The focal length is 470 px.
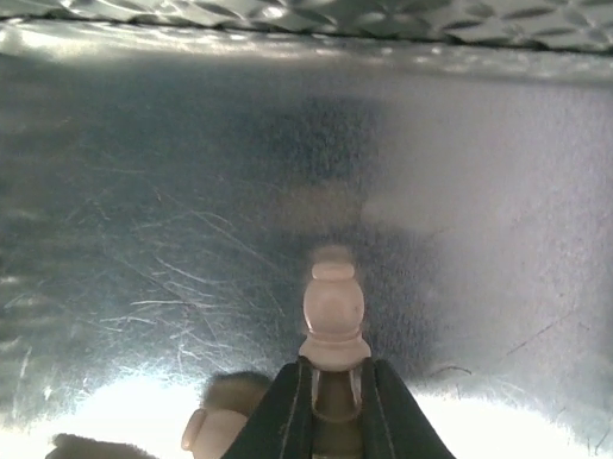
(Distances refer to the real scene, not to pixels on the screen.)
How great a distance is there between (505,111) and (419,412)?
0.06m

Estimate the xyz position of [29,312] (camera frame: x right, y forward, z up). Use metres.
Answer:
(-0.062, 0.105, -0.018)

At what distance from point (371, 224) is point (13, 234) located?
0.08m

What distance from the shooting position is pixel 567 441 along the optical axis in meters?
0.11

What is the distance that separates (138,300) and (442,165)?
7.2 centimetres

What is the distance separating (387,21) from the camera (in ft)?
0.27

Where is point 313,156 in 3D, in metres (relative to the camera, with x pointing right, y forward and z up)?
(0.002, 0.098, 0.015)

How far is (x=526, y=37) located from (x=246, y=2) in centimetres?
5.2

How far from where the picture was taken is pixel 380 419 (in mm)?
67

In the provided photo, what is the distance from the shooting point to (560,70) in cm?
9.3

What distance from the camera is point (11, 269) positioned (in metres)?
0.10

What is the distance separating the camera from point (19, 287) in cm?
10.5

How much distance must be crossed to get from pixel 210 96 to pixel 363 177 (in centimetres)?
3.6

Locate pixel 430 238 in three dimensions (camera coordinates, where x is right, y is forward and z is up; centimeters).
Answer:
(2.7, 10.0, -0.2)

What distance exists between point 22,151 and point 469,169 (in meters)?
0.10

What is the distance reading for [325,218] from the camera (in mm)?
100

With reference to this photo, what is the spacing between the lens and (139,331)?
0.346 feet

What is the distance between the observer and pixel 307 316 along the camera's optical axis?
0.10m
